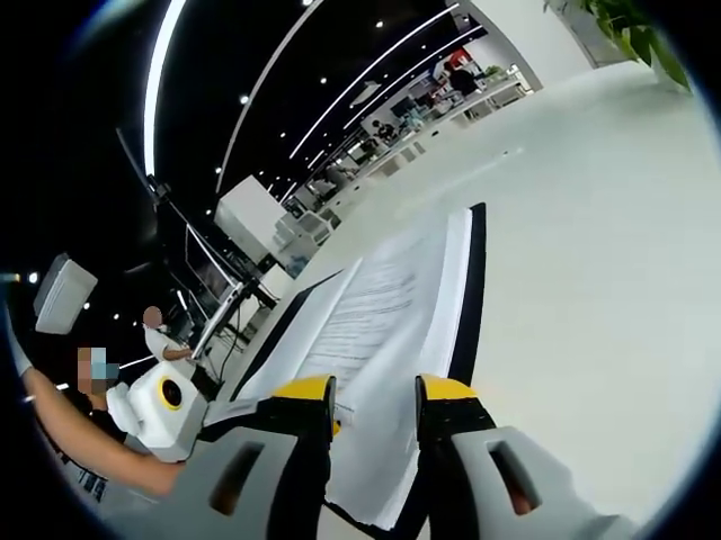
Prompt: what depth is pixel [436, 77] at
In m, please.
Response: 3.47

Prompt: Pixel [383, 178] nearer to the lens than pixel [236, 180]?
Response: yes

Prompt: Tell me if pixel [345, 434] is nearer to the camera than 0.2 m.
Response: yes

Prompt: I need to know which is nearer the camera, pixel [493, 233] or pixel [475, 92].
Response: pixel [493, 233]

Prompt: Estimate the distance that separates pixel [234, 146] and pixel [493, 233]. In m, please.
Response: 4.49

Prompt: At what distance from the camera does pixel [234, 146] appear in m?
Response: 3.21

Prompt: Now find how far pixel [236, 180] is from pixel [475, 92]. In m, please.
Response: 5.04

